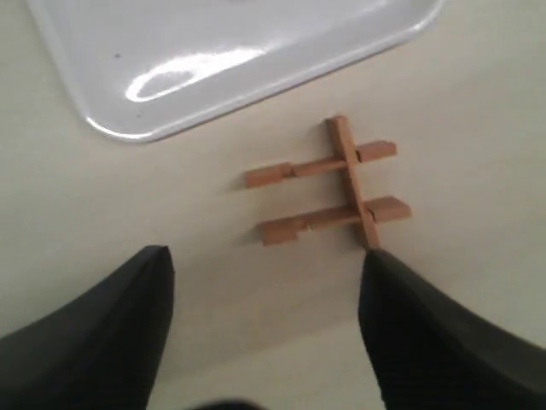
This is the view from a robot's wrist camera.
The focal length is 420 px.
Please report the distance between the lens and the wooden lattice puzzle at pixel column 353, row 184. A rough figure will do. Reply in plain English.
The camera is 21 cm from the wooden lattice puzzle at pixel column 353, row 184.
Report the depth value at the spot at column 78, row 29. A rough figure will do. Reply in plain English.
The camera is 21 cm from the spot at column 78, row 29.
What depth would a depth sensor at the camera report for the white tray at pixel column 255, row 77? A rough figure will do. Reply in plain English.
The camera is 22 cm from the white tray at pixel column 255, row 77.
The spot at column 80, row 348 or the spot at column 66, row 173: which one is nearer the camera? Reply in plain English.
That's the spot at column 80, row 348.
